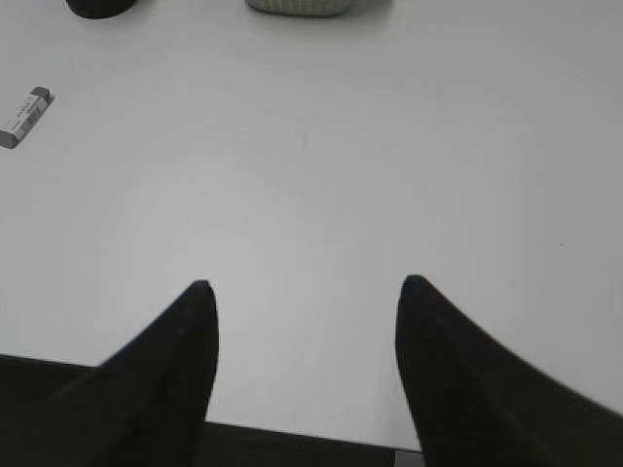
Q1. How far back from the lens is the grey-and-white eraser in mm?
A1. The depth is 420 mm.

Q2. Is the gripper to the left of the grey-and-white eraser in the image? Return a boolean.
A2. false

